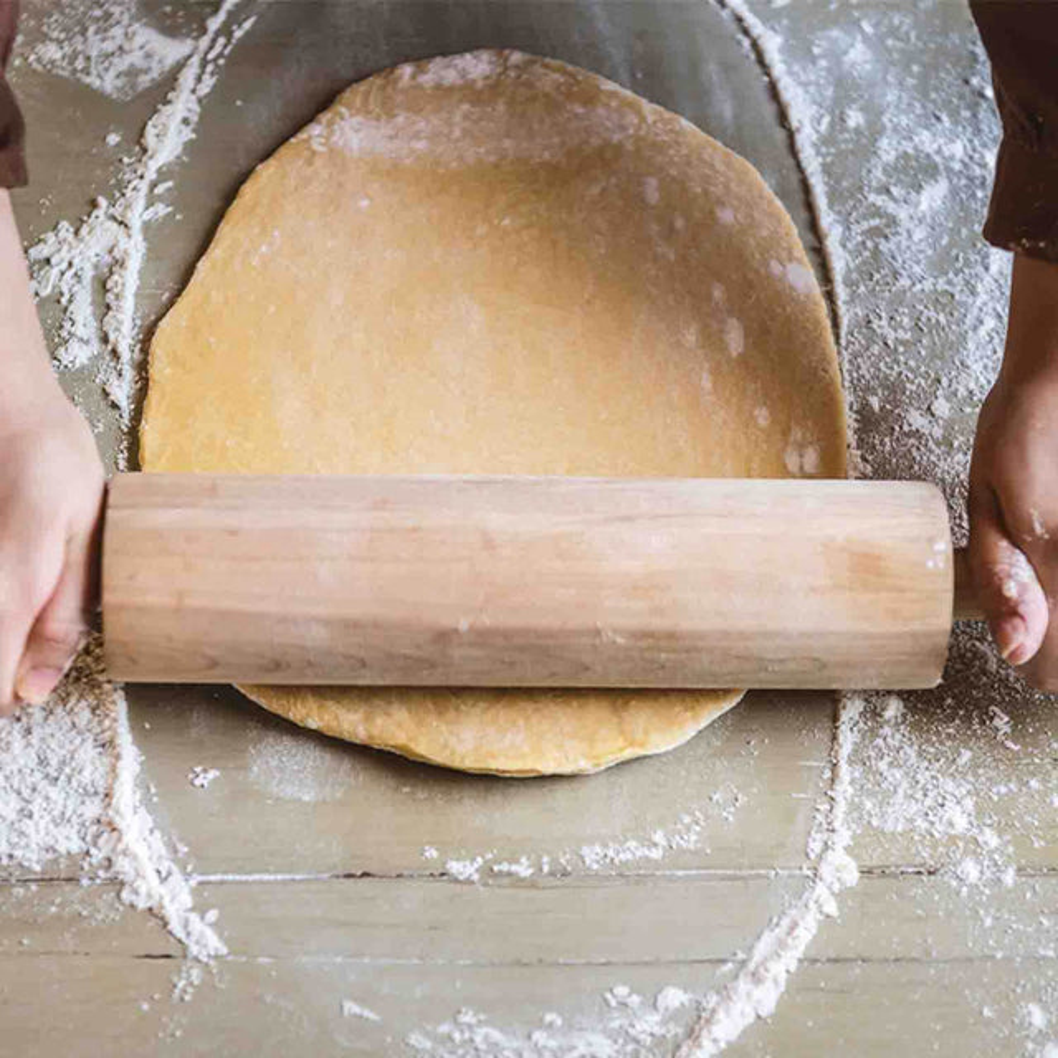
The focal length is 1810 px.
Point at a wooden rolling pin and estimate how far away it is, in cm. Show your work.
Location: (526, 581)
Edge pixels: (103, 581), (962, 600)
Span in pixels = √((962 − 103)² + (600 − 581)²) = 859 px
Real span ≈ 24.3 cm
Distance from the camera = focal length × real span / span in pixels = 1810 × 24.3 / 859 = 51.2 cm
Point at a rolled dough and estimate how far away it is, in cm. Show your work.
Location: (498, 344)
Edge pixels: (220, 225), (840, 473)
Span in pixels = √((840 − 220)² + (473 − 225)²) = 668 px
Real span ≈ 22.0 cm
Distance from the camera = focal length × real span / span in pixels = 1810 × 22.0 / 668 = 59.6 cm
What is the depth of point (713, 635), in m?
0.512
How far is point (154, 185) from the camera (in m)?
0.645
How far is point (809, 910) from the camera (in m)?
0.540
